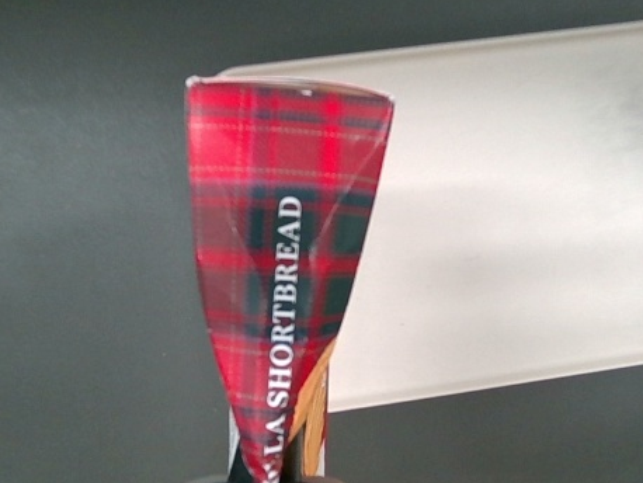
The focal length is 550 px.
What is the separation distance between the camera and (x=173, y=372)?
417 millimetres

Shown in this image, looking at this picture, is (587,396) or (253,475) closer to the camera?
(253,475)

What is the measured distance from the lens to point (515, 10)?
1.336 ft

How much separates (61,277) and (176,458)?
0.169 m

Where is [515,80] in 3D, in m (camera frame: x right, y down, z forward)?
(0.143, -0.118, 0.413)

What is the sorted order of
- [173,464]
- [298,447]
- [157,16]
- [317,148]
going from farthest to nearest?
[173,464] > [157,16] > [298,447] > [317,148]

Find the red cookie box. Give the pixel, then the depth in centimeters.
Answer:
(282, 253), 10.5 centimeters

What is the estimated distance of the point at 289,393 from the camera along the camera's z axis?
109 millimetres

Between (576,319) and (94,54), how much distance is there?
0.418 metres

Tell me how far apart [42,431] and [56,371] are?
0.170ft

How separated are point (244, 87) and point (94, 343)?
0.363 m

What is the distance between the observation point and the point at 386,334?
428 millimetres

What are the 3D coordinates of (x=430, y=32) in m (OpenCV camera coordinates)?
(0.078, -0.150, 0.404)

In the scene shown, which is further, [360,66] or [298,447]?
[360,66]

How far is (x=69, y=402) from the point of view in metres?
0.413

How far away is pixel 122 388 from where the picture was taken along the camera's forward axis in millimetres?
415

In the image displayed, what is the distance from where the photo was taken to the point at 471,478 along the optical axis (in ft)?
1.473

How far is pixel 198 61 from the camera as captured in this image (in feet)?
1.290

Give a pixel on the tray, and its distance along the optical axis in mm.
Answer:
(528, 211), 426 mm
